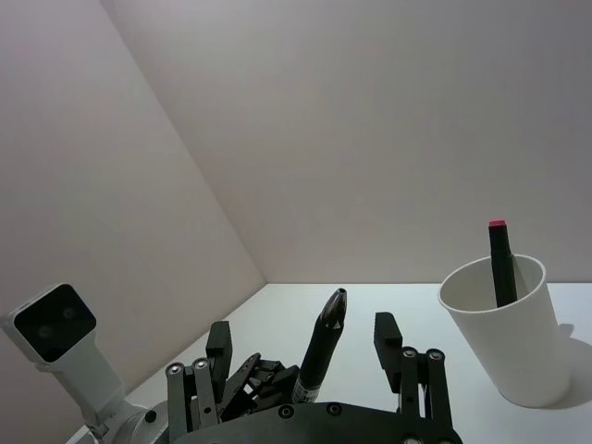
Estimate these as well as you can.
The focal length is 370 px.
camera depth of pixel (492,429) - 0.32 m
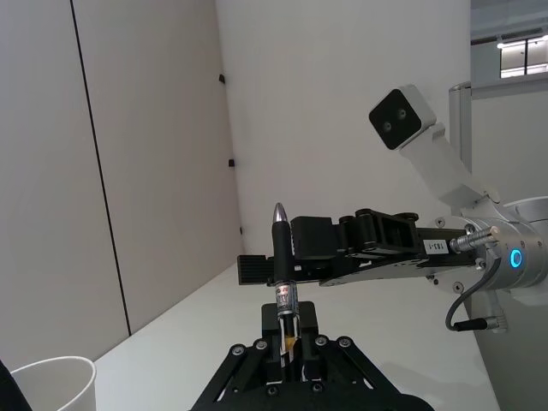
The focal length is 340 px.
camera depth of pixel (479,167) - 0.72 m
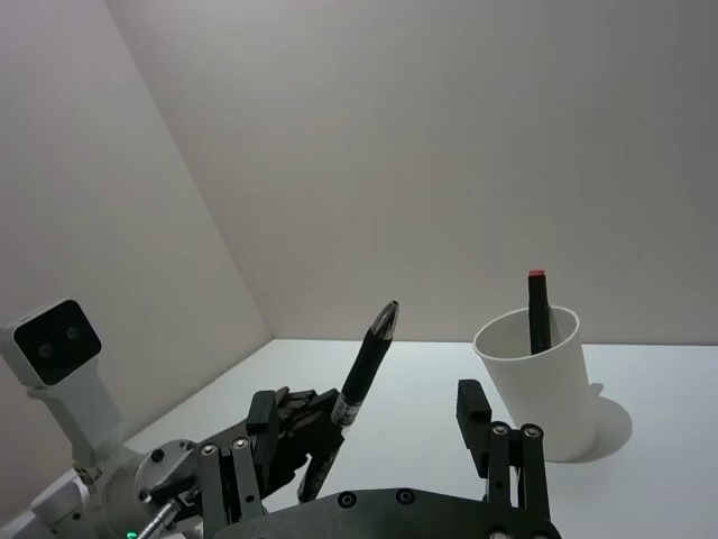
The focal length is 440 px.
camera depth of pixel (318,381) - 0.71 m
